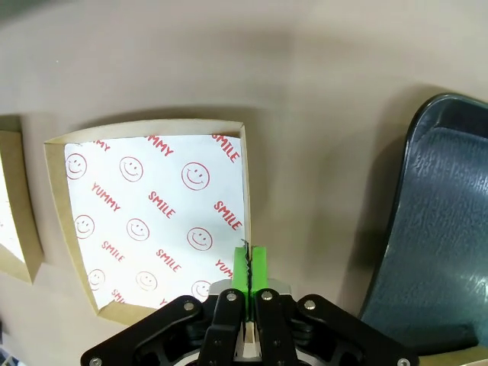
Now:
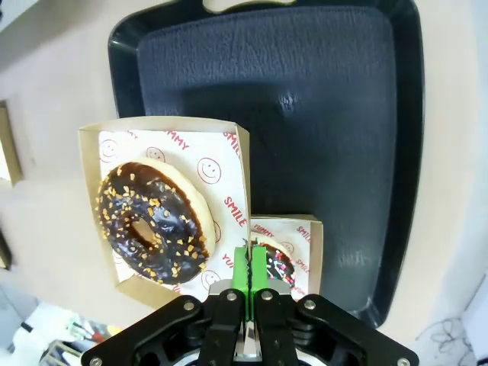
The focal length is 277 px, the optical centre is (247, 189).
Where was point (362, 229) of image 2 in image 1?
out of view
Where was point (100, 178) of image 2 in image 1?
moved
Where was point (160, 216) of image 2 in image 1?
out of view
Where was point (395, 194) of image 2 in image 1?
out of view
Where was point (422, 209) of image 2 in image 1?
out of view
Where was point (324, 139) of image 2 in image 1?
out of view
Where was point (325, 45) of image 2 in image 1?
out of view
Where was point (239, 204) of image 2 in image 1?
moved
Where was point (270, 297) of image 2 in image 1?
on the gripper
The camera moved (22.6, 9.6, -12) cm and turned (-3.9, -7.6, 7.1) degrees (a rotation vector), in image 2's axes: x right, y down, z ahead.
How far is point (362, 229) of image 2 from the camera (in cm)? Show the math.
Match in image 1: out of view, so can't triangulate
Depth by eye ≈ 27.6 cm
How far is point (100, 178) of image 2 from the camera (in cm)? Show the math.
Match in image 1: it moved, so can't triangulate
Depth by eye ≈ 17.6 cm
